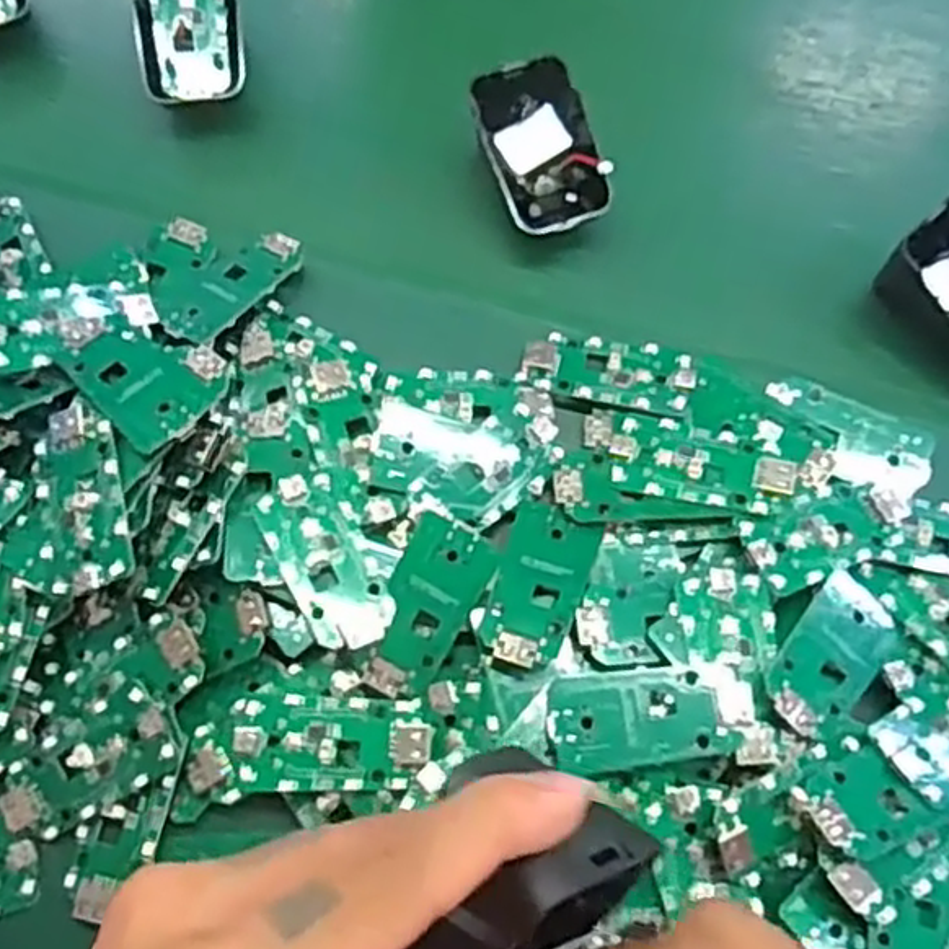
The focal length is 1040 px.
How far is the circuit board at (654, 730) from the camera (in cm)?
33.8
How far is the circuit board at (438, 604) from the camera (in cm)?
35.9
